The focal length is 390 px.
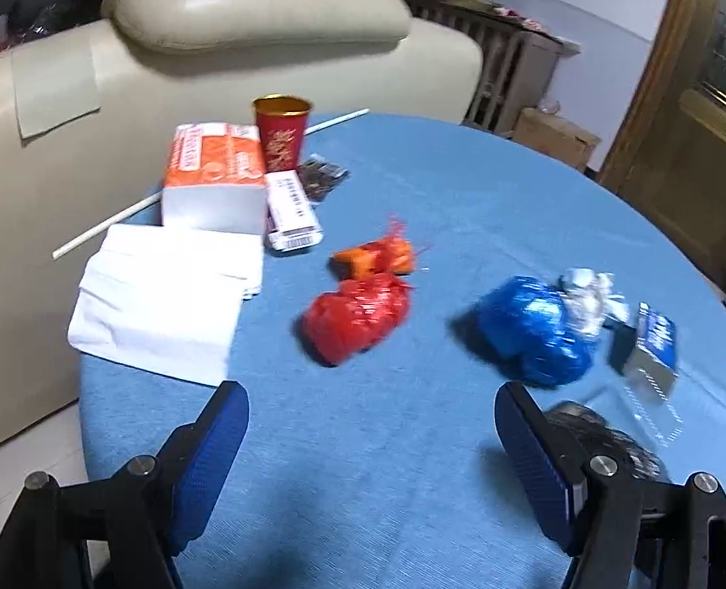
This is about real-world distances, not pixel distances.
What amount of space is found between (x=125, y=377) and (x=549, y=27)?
282.2 cm

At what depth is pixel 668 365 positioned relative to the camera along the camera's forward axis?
275mm

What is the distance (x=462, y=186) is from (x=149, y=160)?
427 mm

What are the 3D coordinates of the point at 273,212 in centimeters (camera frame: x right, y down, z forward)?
(-8.5, -7.8, 35.9)

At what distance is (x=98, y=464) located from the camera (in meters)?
0.183

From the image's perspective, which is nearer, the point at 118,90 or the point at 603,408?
the point at 603,408

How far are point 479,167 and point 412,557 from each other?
54.5 centimetres

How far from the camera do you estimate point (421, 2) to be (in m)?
1.744

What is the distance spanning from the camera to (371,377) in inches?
10.72

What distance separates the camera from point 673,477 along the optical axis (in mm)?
233

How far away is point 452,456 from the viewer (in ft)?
0.778

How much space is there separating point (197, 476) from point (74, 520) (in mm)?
33

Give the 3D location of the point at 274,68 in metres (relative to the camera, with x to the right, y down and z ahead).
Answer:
(-0.132, -0.332, 0.497)

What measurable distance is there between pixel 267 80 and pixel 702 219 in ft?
8.891

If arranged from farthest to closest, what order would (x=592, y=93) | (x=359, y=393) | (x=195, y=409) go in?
(x=592, y=93)
(x=359, y=393)
(x=195, y=409)

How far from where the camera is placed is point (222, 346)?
0.795 feet

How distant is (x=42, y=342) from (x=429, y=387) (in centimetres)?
57.2

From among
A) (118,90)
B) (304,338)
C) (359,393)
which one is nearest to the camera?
(359,393)

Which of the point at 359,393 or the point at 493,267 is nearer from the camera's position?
the point at 359,393

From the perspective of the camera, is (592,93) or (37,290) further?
(592,93)

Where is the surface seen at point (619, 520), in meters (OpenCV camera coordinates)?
(0.049, 0.044, 0.053)

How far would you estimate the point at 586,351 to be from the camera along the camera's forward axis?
0.266 meters

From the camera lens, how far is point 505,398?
0.105m
